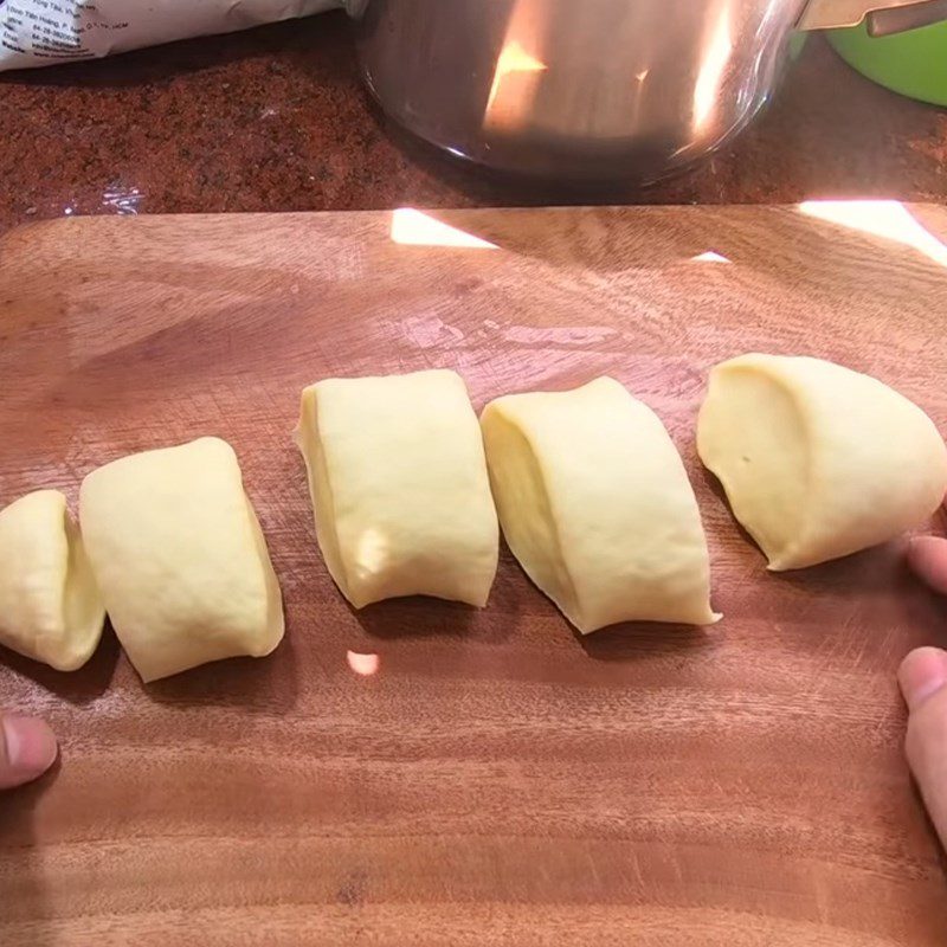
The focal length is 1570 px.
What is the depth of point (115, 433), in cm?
46.5
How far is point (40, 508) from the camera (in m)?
0.43
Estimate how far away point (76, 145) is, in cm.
54.6
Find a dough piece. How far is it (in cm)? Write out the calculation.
Position in the image: (599, 506)
Edge pixels: (521, 394), (694, 624)
Size in pixels = √((694 - 521)² + (624 - 394)²) = 288 px
Physical size ≈ 8.0 cm
Distance from the camera = focal length × physical size / size in pixels = 1570 × 8.0 / 288 = 43.6 cm
